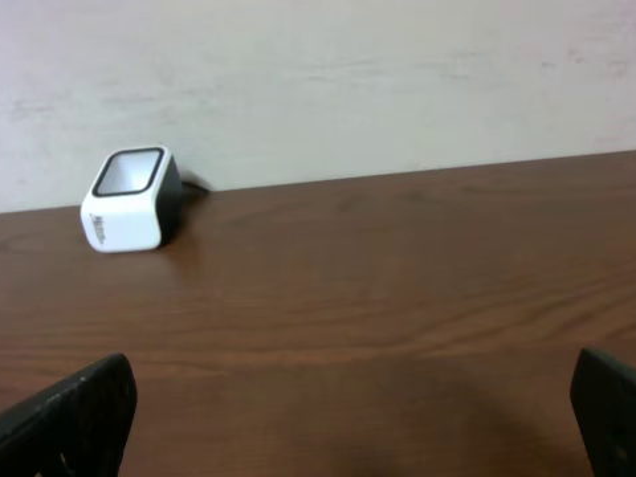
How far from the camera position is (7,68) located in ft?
1.83

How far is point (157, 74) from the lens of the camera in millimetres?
550

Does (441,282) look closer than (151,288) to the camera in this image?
Yes

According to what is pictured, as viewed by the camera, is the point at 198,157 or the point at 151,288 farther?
the point at 198,157

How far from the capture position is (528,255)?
1.308ft

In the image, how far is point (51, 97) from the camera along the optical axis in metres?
0.57

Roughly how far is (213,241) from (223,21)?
0.857ft

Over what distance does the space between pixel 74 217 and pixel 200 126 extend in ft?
0.71

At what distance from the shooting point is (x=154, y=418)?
0.30 m

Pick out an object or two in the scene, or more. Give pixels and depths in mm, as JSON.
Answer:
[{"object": "wall", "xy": [390, 80], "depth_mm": 536}]

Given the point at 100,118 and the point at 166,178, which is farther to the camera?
the point at 100,118

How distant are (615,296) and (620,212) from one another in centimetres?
15.0

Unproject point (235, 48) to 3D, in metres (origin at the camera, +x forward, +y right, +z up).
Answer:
(0.529, -0.100, 0.232)

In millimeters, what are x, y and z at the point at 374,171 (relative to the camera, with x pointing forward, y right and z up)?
(598, 79, 94)

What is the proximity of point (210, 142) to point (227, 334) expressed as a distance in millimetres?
316

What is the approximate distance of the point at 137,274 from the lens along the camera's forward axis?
464 mm

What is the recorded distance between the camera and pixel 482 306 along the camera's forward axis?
34.7cm

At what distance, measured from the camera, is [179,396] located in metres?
0.31
